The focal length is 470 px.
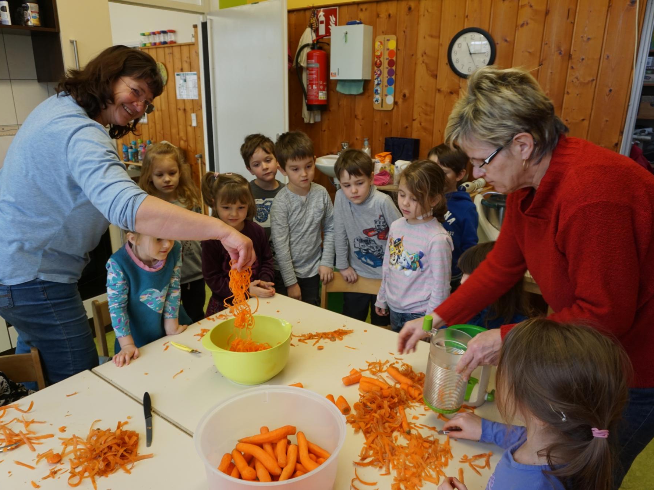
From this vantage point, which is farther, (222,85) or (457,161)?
(222,85)

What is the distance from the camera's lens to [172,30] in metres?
5.80

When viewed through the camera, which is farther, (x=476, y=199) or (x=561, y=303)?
(x=476, y=199)

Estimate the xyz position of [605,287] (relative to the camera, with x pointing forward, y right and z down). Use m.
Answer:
(0.97, 0.58, 0.09)

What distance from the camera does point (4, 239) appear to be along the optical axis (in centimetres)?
148

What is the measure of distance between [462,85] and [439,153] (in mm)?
1549

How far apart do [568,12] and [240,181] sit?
2.88 metres

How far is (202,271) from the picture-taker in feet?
7.21

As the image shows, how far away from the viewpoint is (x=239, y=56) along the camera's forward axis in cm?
430

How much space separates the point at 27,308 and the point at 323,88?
363 cm

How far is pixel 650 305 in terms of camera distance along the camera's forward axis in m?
1.08

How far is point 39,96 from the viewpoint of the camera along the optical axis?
3.21 metres

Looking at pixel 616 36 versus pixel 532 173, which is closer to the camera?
pixel 532 173

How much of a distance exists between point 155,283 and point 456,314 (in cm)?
103

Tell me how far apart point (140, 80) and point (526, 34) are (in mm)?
3217

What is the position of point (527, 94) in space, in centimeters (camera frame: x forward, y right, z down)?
(107, 46, -35)

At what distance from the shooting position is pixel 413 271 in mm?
1974

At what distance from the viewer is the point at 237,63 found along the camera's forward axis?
4.35 meters

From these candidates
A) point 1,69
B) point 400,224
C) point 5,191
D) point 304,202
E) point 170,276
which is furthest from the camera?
point 1,69

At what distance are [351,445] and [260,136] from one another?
77.1 inches

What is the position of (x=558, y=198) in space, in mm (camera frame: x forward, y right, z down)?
(1043, 519, -104)

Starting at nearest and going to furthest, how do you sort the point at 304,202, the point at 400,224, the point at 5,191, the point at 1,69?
the point at 5,191 < the point at 400,224 < the point at 304,202 < the point at 1,69

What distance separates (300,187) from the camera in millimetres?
2436
